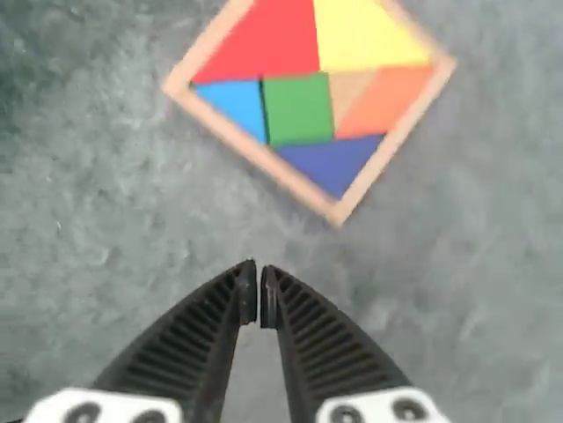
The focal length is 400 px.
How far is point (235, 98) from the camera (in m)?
0.209
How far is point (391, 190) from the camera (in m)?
0.243
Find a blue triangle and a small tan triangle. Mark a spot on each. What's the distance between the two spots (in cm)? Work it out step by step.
Blue triangle: pixel (237, 99), depth ≈ 21.0 cm
Small tan triangle: pixel (347, 85), depth ≈ 21.8 cm
Difference across the image ≈ 5.9 cm
Depth difference = 21.8 - 21.0 = 0.8 cm
Total distance = √(difference across the image² + depth difference²) = √(5.9² + 0.8²) = 6.0 cm
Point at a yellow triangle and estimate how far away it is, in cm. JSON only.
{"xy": [361, 37], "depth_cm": 21.7}
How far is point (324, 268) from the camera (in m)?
0.238
